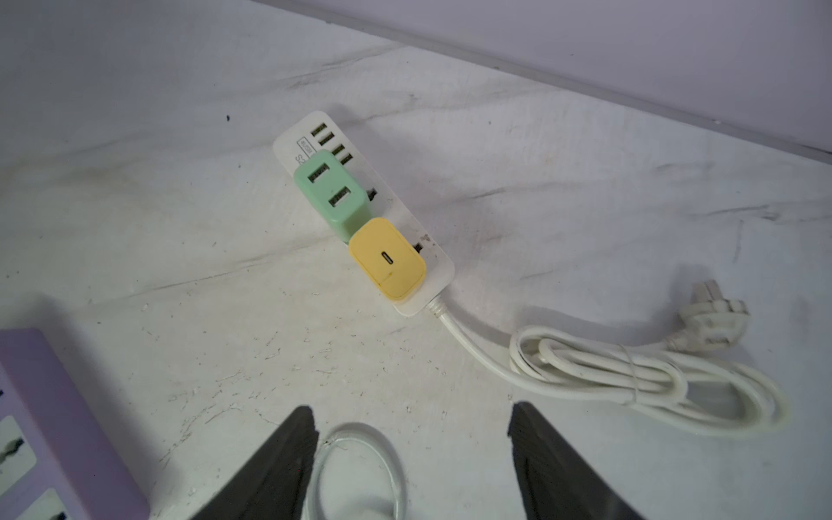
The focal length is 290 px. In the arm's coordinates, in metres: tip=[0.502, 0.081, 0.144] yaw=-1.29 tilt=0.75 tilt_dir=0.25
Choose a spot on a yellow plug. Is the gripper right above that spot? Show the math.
Yellow plug: at (388, 259)
Where the gripper would land: (408, 381)
Error right in the image ≈ -0.012 m
Error up in the image ≈ 0.066 m
Image right, in the arm's axes = (cos(yaw), sin(yaw)) = (cos(-1.29), sin(-1.29)) = (0.277, -0.961)
Image up, in the arm's axes = (-sin(yaw), cos(yaw)) = (0.961, 0.277)
Move = error right × image right + error up × image up = -0.012 × (0.277, -0.961) + 0.066 × (0.961, 0.277) = (0.060, 0.030) m
Target = tip + move = (0.502, 0.081) + (0.060, 0.030) = (0.562, 0.111) m
Length of the move = √(0.060² + 0.030²) = 0.067 m
Lined up (within 0.02 m)? 0.067 ≥ 0.02, so no
